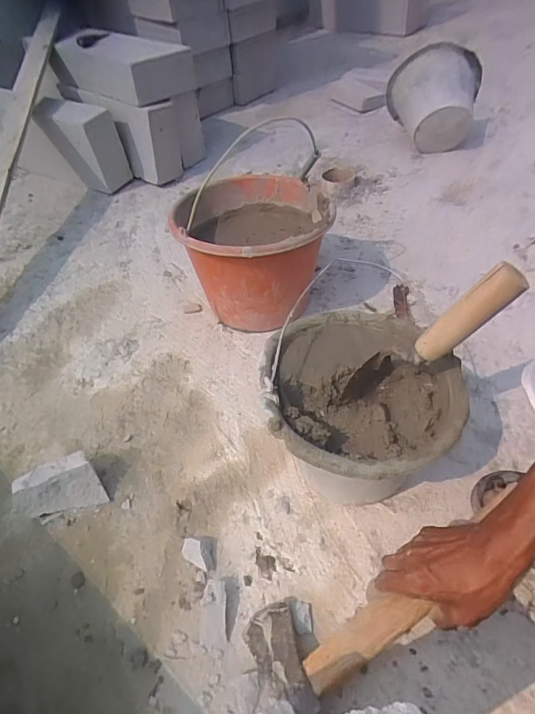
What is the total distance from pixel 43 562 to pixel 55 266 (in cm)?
75.8

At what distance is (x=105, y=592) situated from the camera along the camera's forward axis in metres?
0.543

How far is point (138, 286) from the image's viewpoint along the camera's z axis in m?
1.011

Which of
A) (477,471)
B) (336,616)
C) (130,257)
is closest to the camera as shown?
(336,616)

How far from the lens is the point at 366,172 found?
4.136 feet

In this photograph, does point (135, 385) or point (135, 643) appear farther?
point (135, 385)

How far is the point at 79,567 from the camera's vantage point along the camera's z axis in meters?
0.567

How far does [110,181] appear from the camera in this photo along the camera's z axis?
52.94 inches

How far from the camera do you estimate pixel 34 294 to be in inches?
40.58

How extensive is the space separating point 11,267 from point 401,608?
1134 mm

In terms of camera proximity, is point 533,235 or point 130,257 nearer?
point 533,235

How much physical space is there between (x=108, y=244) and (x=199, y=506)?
2.629 feet

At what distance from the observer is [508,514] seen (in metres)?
0.409

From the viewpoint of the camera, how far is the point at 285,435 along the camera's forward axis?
0.469m

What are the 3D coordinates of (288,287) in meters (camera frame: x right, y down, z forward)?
(0.035, -0.117, 0.759)

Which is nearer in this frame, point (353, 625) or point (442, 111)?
point (353, 625)

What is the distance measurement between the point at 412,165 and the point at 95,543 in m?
1.197

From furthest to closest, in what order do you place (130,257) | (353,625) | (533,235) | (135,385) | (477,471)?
(130,257) → (533,235) → (135,385) → (477,471) → (353,625)

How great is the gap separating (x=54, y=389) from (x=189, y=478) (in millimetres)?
334

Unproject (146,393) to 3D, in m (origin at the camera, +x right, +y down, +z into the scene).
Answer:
(-0.209, 0.063, 0.774)

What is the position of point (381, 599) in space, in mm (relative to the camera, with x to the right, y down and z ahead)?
(114, 242, 448)

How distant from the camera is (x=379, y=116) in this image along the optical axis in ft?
5.098

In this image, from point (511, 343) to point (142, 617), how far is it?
0.701 metres
